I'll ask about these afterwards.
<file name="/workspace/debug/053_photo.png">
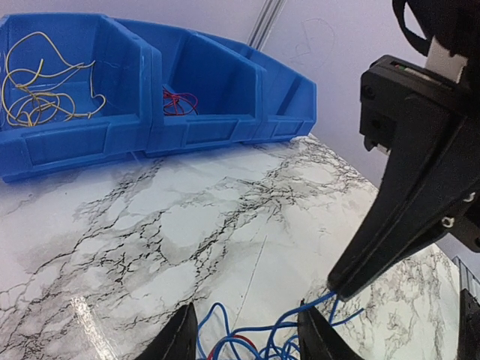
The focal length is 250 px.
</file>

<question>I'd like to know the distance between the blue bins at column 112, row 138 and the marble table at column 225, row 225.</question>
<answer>Approximately 128 mm.</answer>
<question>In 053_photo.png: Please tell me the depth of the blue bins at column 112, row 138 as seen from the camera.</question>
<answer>Approximately 192 mm.</answer>
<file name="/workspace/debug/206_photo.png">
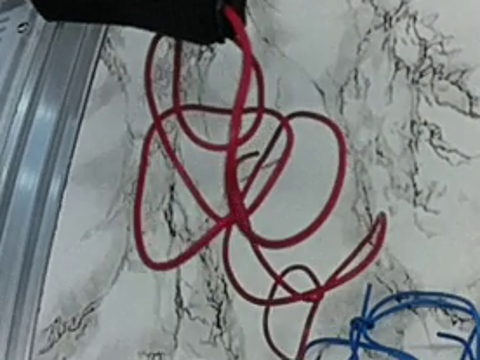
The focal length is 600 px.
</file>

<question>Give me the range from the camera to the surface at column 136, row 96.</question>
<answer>Approximately 356 mm.</answer>
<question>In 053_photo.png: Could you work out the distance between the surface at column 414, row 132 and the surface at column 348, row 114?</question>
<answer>Approximately 496 mm.</answer>
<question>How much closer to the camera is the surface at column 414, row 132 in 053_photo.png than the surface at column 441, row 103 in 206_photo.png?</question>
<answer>208 mm.</answer>
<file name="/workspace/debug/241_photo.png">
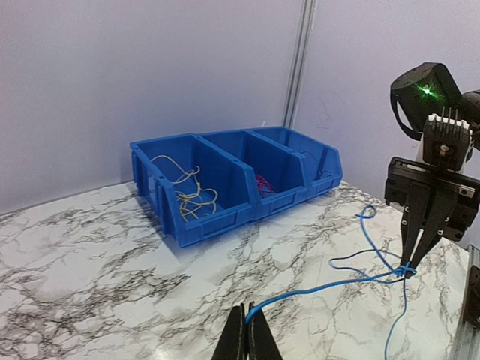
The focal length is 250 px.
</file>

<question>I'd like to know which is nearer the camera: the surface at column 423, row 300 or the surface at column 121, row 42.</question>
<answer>The surface at column 423, row 300.</answer>
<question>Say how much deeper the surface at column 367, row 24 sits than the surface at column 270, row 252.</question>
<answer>Approximately 164 mm.</answer>
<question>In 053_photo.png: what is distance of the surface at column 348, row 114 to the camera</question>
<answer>Approximately 523 mm.</answer>
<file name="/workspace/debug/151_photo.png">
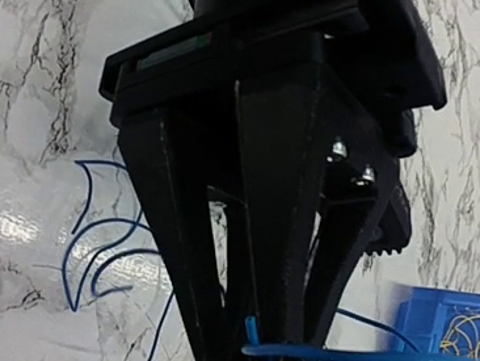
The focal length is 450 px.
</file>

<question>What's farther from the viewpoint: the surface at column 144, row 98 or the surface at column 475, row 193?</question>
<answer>The surface at column 475, row 193.</answer>
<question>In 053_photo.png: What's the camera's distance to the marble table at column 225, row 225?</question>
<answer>Approximately 234 mm.</answer>
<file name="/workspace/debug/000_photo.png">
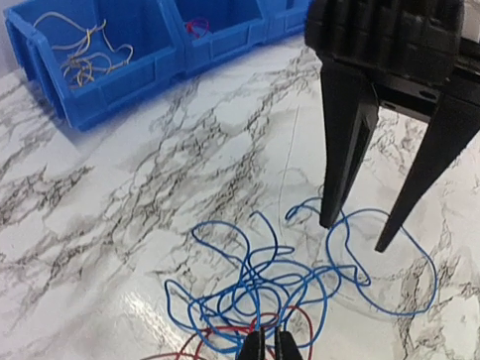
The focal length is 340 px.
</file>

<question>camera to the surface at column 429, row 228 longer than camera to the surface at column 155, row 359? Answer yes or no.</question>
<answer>Yes.</answer>
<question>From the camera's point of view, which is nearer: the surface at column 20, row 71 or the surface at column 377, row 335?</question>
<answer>The surface at column 377, row 335.</answer>
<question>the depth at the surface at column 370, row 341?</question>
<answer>Approximately 203 mm.</answer>
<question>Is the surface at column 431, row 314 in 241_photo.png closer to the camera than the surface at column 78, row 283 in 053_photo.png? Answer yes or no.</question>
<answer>No.</answer>
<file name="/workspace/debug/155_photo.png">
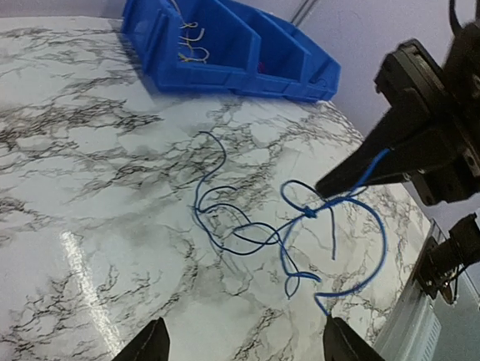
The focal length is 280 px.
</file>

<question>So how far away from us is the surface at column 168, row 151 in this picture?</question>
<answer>Approximately 319 mm.</answer>
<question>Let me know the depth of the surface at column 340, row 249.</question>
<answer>Approximately 362 mm.</answer>
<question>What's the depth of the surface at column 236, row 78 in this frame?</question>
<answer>Approximately 418 mm.</answer>
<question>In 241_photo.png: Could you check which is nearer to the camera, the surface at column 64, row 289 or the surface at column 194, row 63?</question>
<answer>The surface at column 64, row 289.</answer>
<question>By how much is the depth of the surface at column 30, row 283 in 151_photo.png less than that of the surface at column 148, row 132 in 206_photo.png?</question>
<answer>102 mm.</answer>
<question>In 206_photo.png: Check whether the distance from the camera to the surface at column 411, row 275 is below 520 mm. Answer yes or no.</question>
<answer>Yes.</answer>
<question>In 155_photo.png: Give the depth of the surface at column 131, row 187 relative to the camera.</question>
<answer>Approximately 265 mm.</answer>
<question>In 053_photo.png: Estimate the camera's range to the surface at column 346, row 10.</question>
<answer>Approximately 457 mm.</answer>
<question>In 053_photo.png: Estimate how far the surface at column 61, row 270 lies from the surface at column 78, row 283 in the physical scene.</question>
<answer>Approximately 17 mm.</answer>
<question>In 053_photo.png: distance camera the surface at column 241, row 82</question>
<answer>Approximately 313 mm.</answer>
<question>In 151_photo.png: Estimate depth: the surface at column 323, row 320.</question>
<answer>Approximately 121 mm.</answer>
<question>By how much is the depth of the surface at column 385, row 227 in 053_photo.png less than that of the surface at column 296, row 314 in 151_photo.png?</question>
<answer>28 mm.</answer>
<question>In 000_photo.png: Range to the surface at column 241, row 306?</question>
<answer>Approximately 223 mm.</answer>
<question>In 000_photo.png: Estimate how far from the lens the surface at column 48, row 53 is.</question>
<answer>Approximately 270 mm.</answer>
